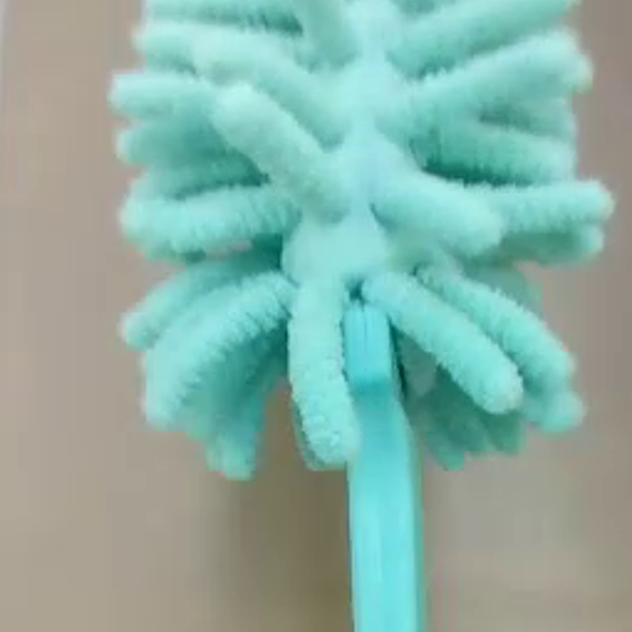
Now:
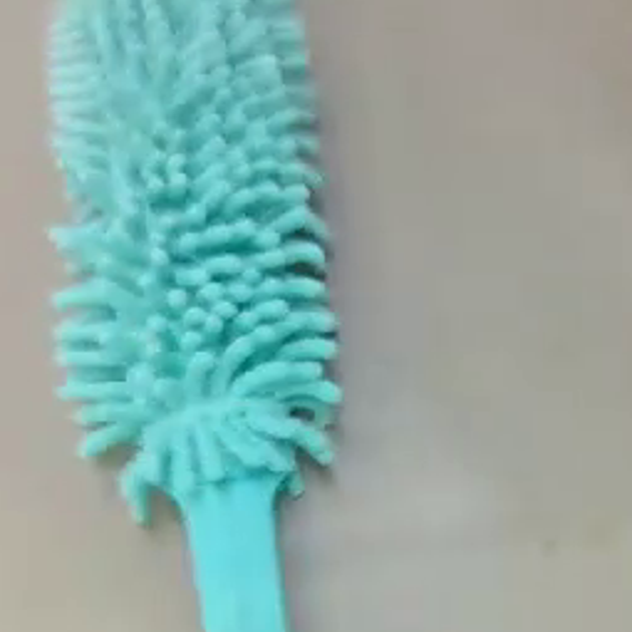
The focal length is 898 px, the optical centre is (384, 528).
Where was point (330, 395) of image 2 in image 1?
moved
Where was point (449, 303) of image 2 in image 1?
[589, 361]
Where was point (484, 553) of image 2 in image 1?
[556, 623]
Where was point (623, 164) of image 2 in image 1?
out of view
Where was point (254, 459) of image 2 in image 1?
moved
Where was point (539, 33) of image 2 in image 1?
out of view
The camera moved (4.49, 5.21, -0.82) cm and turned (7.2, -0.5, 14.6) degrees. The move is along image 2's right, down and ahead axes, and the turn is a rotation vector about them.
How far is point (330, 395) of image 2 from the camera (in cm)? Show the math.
In image 1: it moved, so can't triangulate
Depth by eye ~ 35.1 cm
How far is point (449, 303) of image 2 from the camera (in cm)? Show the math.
In image 1: (589, 361)
Lens distortion: small
With the camera's turn undone = (589, 361) rotated by (-7.2, 0.5, -14.6) degrees = (560, 428)
Shift in y = 428 - 303 = 125 px
Pixels from centre = 428 - 528 = -100 px
Depth = (focal length * move down - pixels from centre * move ahead) / shift = (898 * 5.21 - (-100) * (-0.82)) / 125 = (4678.58 - 82) / 125 = 4596.58 / 125 = 36.8 cm
